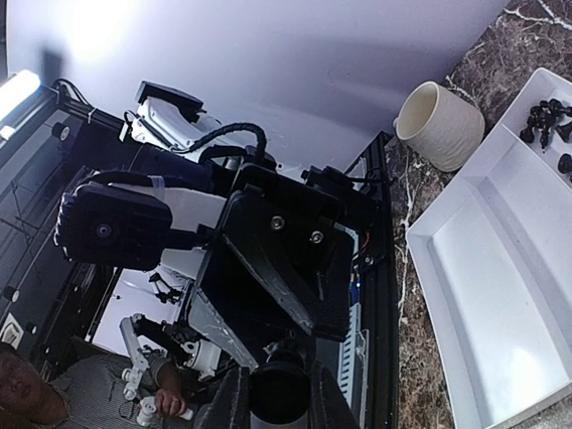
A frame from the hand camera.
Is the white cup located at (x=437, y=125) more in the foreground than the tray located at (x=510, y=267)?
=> nope
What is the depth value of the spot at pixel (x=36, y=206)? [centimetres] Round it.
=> Looks like 300 centimetres.
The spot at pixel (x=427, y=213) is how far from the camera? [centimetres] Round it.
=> Estimated at 40 centimetres.
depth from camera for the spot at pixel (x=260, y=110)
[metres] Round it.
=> Roughly 0.69 metres from the viewpoint.
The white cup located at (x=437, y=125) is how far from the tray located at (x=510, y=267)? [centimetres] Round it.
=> Around 18 centimetres.
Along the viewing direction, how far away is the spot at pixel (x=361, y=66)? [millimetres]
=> It's about 589 millimetres away.
